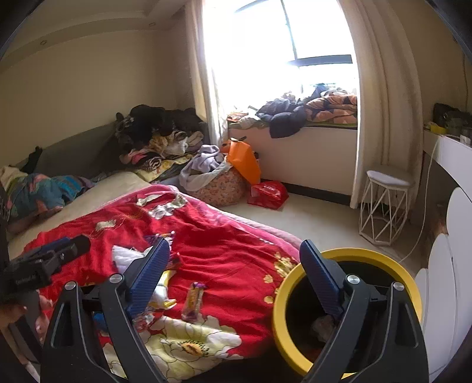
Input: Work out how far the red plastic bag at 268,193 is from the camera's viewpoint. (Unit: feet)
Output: 5.1 ft
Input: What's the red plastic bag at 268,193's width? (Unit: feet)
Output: 1.2 ft
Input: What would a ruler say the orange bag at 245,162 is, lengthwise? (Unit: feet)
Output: 1.4 ft
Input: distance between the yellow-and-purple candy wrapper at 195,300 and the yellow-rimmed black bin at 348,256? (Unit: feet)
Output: 1.0 ft
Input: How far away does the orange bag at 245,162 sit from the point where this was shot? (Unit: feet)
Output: 5.3 ft
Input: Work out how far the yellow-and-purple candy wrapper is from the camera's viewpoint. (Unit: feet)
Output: 0.8 ft
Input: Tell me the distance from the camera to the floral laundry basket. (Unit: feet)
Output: 5.2 ft
